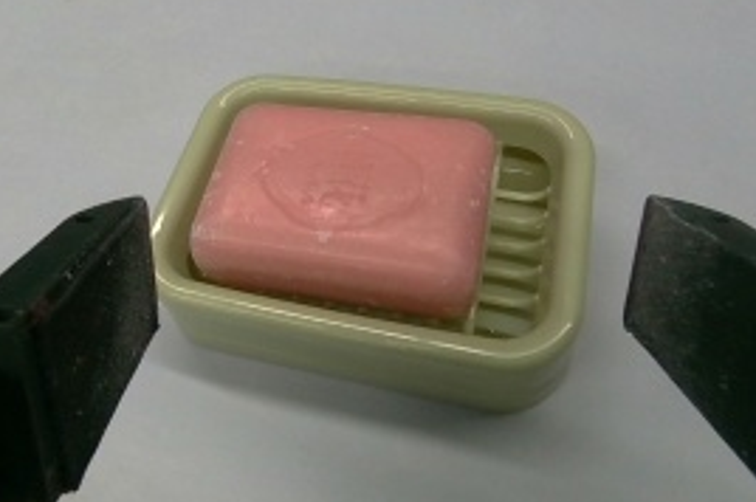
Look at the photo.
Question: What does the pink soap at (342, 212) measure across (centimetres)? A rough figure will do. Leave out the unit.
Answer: 7

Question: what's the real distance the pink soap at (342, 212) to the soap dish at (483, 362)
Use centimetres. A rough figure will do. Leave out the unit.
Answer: 5

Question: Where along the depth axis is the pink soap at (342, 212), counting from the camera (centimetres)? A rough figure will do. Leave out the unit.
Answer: 16

